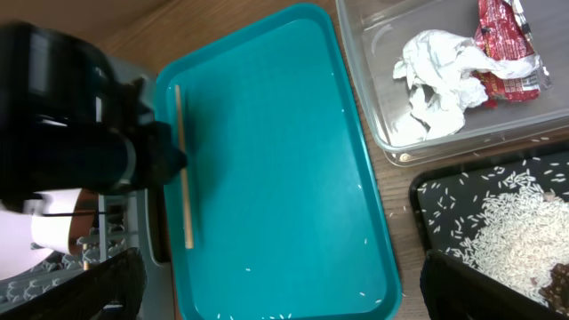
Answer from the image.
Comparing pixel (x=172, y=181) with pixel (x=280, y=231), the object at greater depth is pixel (x=172, y=181).
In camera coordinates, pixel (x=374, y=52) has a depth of 13.8 in.
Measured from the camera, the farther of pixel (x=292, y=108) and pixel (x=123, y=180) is pixel (x=292, y=108).
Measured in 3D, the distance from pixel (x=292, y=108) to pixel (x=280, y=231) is 6.5 in.
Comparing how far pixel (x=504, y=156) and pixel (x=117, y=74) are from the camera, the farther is pixel (x=117, y=74).
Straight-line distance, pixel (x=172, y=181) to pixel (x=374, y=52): 13.5 in.
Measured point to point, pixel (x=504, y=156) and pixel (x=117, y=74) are 19.9 in apart.
